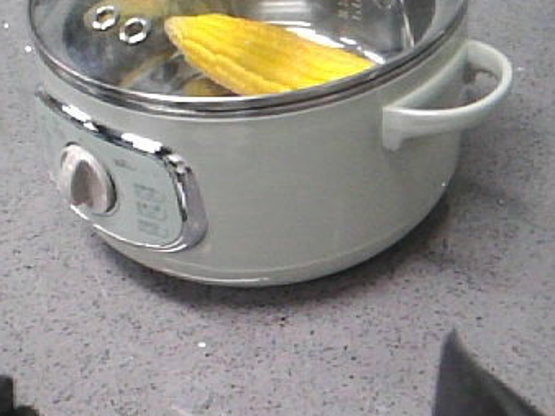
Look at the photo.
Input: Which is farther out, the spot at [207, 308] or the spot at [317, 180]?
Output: The spot at [207, 308] is further.
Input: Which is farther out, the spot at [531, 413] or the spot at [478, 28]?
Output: The spot at [478, 28] is further.
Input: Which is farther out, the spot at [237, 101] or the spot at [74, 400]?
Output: The spot at [74, 400] is further.
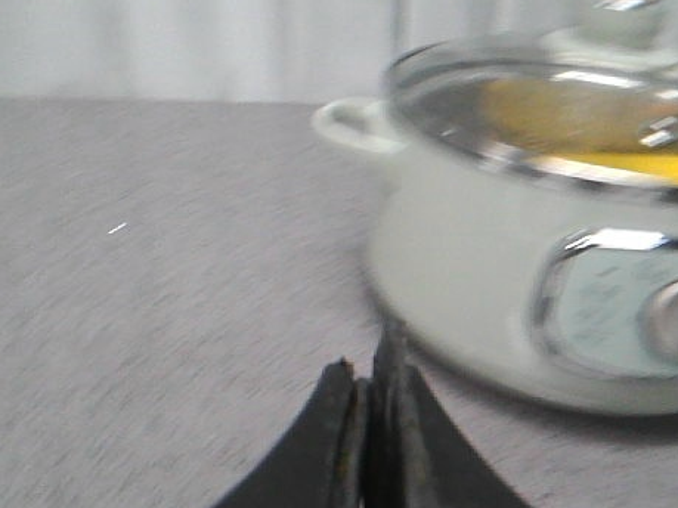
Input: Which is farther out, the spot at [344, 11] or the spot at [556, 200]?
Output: The spot at [344, 11] is further.
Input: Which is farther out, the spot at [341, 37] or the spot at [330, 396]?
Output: The spot at [341, 37] is further.
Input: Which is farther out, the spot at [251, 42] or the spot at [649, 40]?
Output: The spot at [251, 42] is further.
